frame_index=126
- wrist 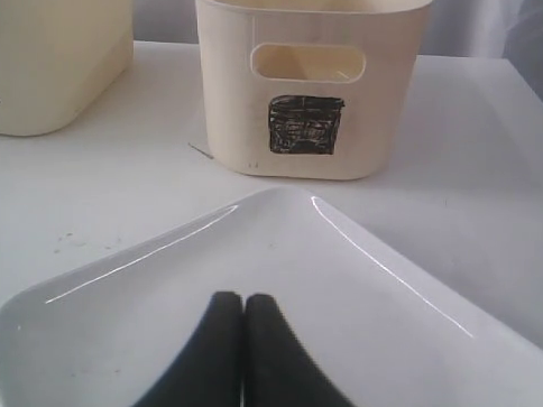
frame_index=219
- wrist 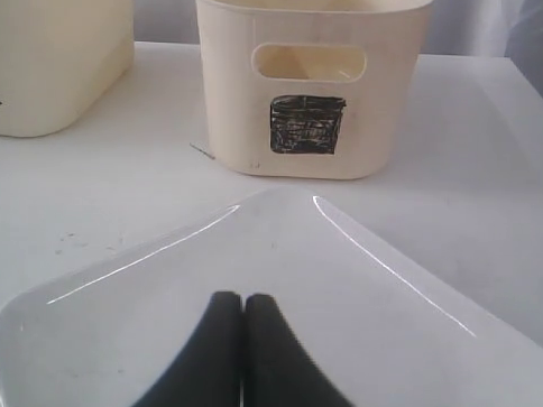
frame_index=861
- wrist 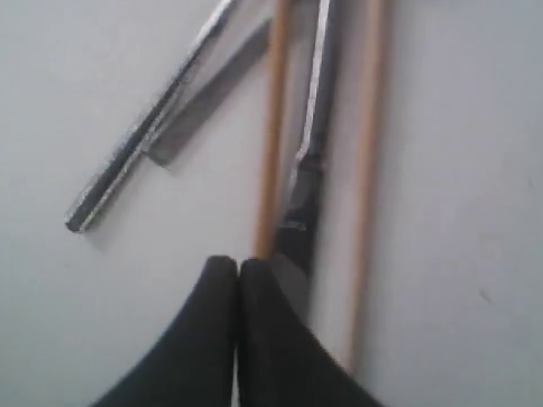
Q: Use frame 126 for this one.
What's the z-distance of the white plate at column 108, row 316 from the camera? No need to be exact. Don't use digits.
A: Thirty-four centimetres.
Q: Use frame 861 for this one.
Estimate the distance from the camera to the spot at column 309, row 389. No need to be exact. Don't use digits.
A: Eight centimetres.
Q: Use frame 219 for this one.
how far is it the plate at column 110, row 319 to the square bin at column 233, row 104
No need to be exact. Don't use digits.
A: Eighteen centimetres.
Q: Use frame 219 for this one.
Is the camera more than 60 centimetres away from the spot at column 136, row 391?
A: No.
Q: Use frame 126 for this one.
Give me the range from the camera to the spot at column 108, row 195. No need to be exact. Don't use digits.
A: Forty-four centimetres.
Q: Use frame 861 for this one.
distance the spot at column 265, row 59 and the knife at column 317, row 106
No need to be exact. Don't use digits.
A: Three centimetres.
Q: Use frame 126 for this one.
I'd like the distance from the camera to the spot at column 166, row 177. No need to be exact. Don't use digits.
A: Forty-seven centimetres.
